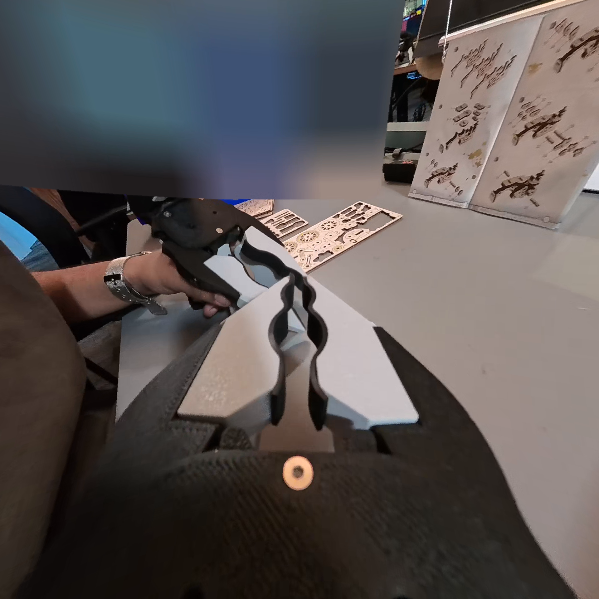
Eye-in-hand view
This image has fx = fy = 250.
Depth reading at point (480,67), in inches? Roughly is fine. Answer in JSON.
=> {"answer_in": 10}
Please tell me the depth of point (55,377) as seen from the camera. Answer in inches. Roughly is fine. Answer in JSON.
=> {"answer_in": 8}
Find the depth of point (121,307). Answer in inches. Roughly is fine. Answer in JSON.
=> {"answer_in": 13}
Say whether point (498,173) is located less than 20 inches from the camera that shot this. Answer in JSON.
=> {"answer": true}
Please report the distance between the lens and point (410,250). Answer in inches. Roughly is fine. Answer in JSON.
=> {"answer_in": 11}
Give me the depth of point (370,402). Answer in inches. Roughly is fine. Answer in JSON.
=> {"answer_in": 3}
